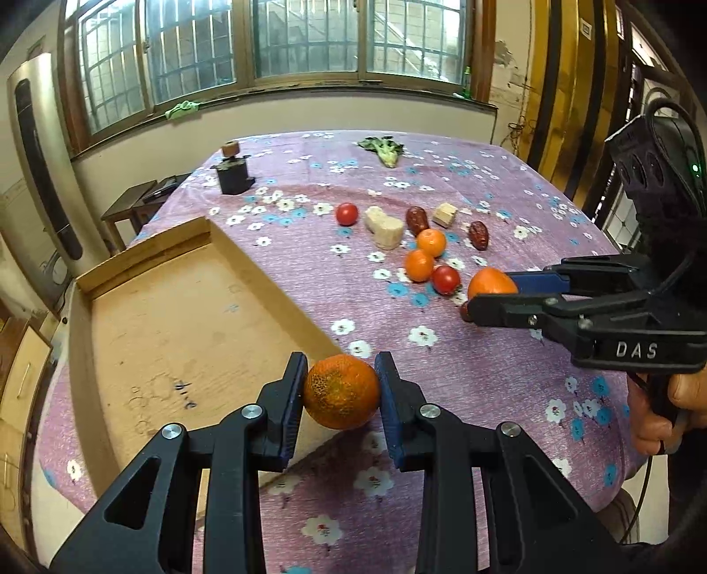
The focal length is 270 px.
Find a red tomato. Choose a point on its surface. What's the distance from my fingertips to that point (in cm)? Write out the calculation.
Where the fingertips would meet: at (339, 360), depth ≈ 13.1 cm
Red tomato: at (445, 277), depth ≈ 25.4 cm
Forward = object depth - fingertip depth = 25.4 - 13.1 = 12.3 cm
Right of the fingertips ≈ 10.3 cm
Down from the fingertips ≈ -4.6 cm
Total distance = sqrt(forward^2 + right^2 + down^2) = sqrt(12.3^2 + 10.3^2 + (-4.6)^2) = 16.7 cm
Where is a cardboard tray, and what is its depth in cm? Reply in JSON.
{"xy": [180, 330], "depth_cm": 22.4}
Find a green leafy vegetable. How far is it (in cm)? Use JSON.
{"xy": [384, 146], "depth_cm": 54.4}
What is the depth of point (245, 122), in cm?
116.9
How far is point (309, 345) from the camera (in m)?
0.211
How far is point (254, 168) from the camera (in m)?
0.522
